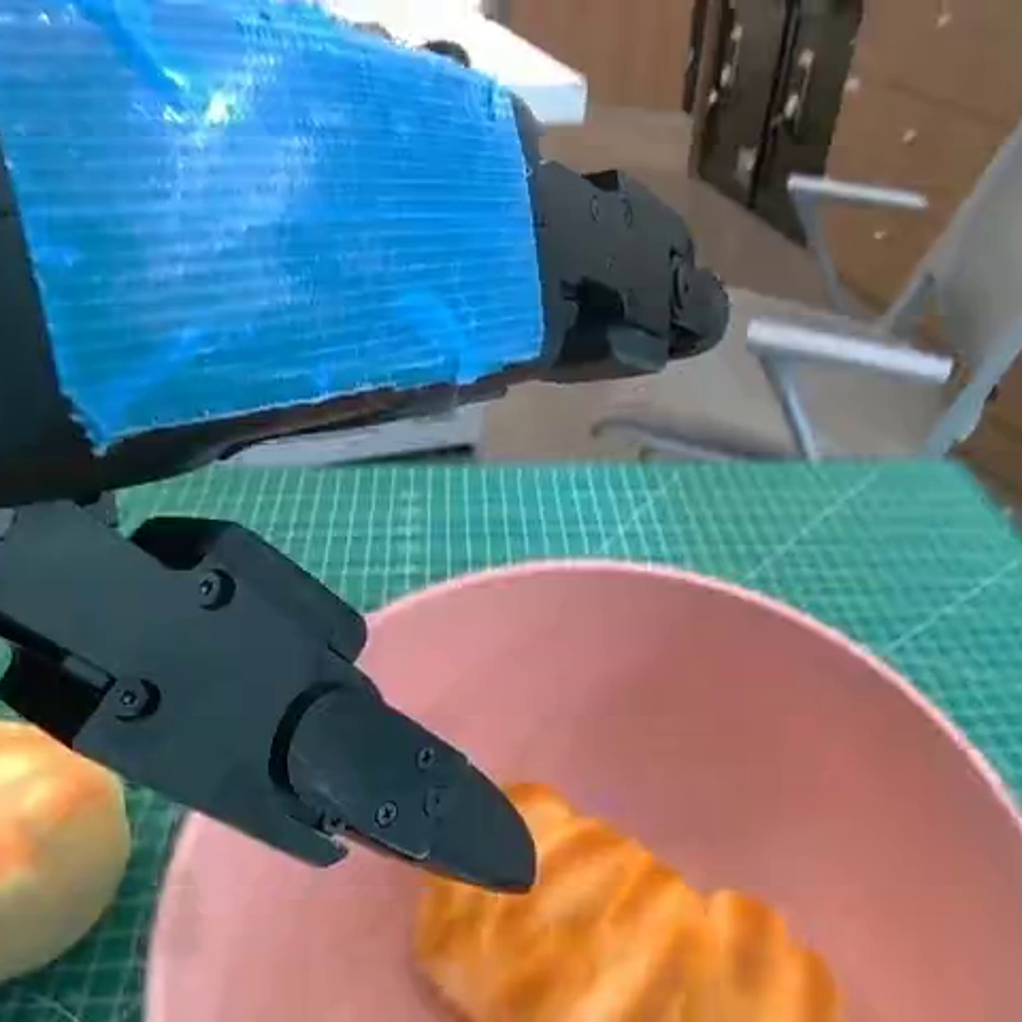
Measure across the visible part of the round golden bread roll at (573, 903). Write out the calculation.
True size ≈ 9.3 cm
Edges: (420, 903), (761, 903)
Apparent size = 761 - 420 = 341 px
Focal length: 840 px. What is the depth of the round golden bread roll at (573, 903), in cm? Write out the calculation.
Distance from the camera = focal length * true size / apparent size = 840 * 9.3 / 341 = 22.9 cm
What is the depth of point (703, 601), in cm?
26.1
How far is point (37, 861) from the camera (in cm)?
23.3
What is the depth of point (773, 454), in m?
1.024
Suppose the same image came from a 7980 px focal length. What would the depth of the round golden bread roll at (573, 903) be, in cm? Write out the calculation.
Distance from the camera = focal length * true size / apparent size = 7980 * 9.3 / 341 = 217.6 cm
